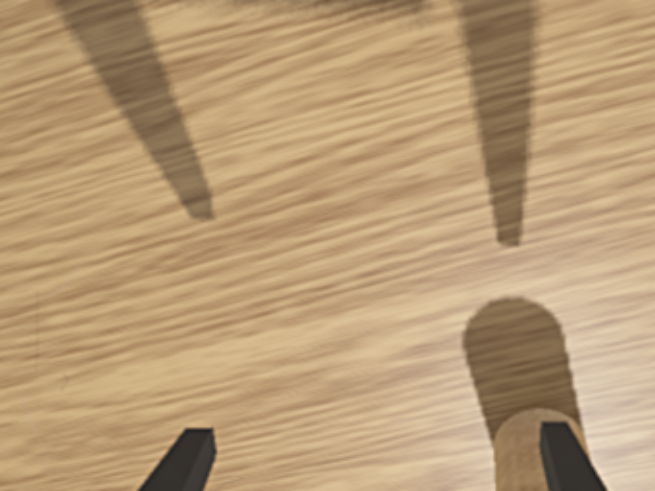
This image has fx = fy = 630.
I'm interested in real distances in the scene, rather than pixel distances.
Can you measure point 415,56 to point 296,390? 104 millimeters or so.
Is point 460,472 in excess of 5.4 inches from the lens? yes
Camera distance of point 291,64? The depth is 157 millimeters.
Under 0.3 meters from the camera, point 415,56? yes
